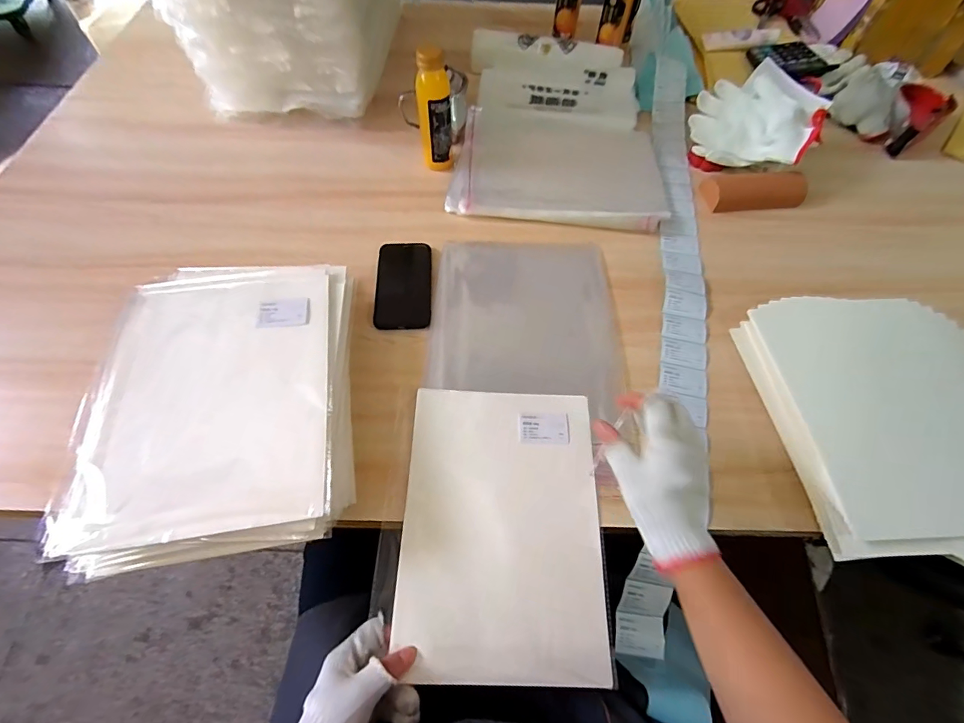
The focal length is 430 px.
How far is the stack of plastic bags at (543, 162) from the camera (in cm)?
77.8
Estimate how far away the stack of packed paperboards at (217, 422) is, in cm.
50.0
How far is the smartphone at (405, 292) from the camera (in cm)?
64.2
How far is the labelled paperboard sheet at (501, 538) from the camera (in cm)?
47.3
